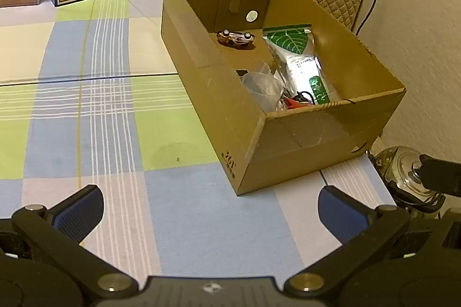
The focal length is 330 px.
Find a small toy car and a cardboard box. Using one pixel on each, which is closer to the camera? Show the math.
Small toy car: pixel (231, 39), depth ≈ 56.3 cm
Cardboard box: pixel (263, 148), depth ≈ 30.8 cm
Comparison: 30.8 < 56.3
Closer: cardboard box
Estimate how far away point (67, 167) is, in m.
0.354
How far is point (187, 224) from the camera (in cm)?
33.0
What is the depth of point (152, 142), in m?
0.402
